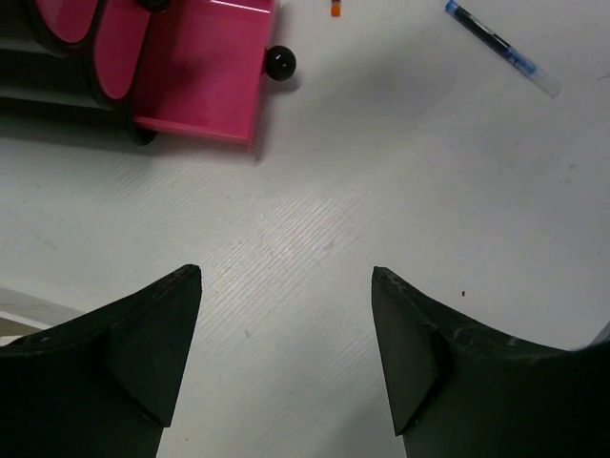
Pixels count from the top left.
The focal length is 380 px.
1. To make the black knob seen at (x=280, y=64)'s bounding box enclose the blue pen seen at (x=532, y=72) as well, do you extend it on the right or left side?
Right
2. To crop away whatever lies beyond the blue pen seen at (x=532, y=72), on the side opposite the black knob seen at (x=280, y=64), which edge of the image would you trim, left or right?
Right
